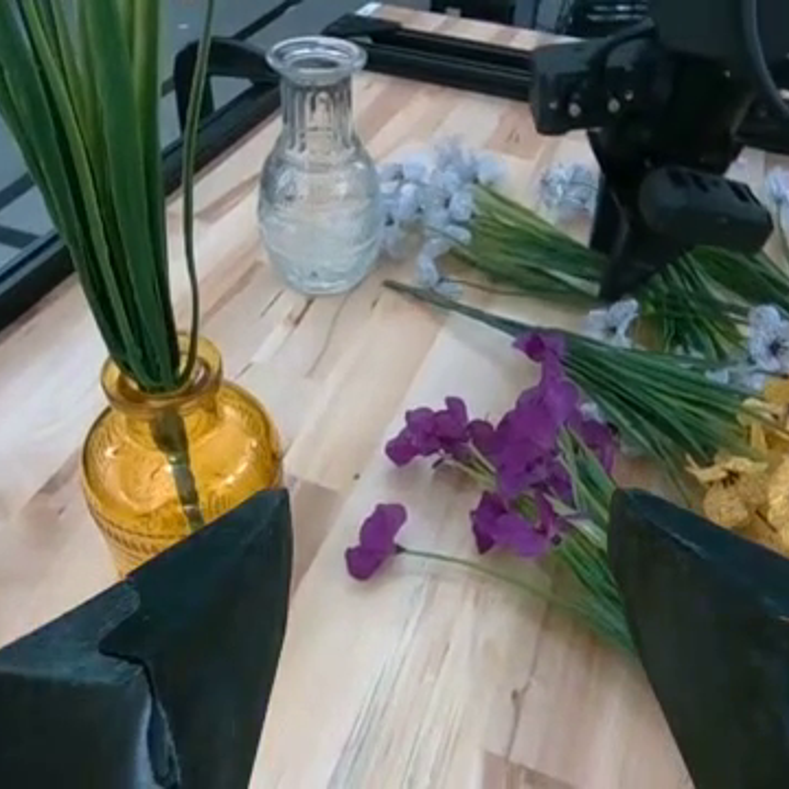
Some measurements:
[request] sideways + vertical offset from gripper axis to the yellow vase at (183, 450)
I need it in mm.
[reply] left by 69; down by 29
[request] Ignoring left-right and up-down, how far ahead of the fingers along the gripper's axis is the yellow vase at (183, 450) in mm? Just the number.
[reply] 92
